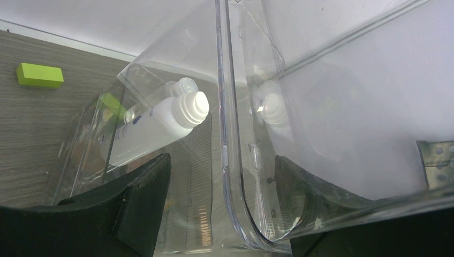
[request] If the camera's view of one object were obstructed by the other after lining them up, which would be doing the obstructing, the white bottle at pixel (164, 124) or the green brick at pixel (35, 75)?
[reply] The white bottle
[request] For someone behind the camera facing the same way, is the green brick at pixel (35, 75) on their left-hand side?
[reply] Yes
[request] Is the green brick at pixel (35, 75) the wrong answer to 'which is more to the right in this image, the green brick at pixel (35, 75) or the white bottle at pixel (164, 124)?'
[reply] Yes
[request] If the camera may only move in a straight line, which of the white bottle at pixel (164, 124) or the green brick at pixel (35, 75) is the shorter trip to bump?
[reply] The white bottle
